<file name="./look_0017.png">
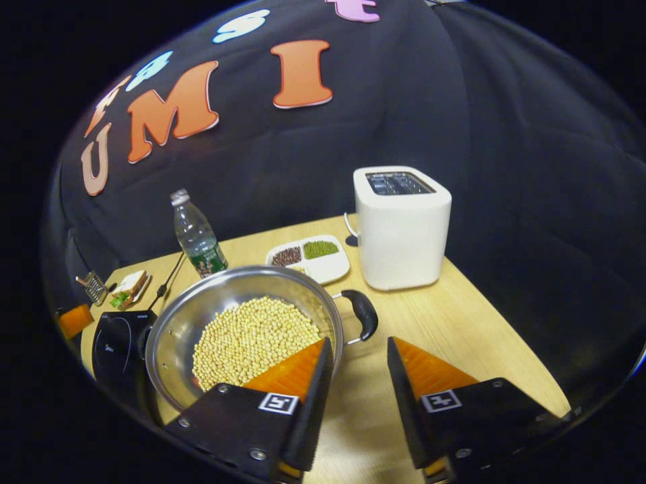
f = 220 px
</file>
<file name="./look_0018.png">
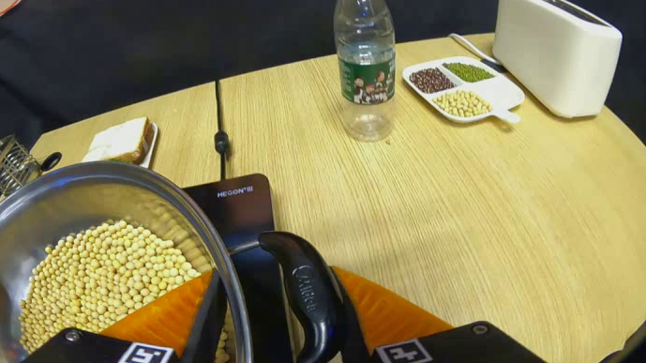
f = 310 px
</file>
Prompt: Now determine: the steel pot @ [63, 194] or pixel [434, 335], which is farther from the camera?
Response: The steel pot @ [63, 194].

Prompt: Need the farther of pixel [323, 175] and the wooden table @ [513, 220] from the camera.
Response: Pixel [323, 175].

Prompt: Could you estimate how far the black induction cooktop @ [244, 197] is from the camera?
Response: About 23.7 centimeters.

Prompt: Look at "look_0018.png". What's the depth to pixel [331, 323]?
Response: About 10.5 centimeters.

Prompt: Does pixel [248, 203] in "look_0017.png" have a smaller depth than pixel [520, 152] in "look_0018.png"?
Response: No.

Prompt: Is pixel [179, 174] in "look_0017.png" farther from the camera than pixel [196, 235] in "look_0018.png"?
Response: Yes.

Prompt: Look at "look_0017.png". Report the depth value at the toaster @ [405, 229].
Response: About 23.8 centimeters.

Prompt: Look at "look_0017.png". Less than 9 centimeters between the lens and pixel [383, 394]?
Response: No.

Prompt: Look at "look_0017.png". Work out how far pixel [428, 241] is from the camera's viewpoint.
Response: About 24.2 centimeters.

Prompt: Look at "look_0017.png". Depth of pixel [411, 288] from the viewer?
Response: About 29.3 centimeters.

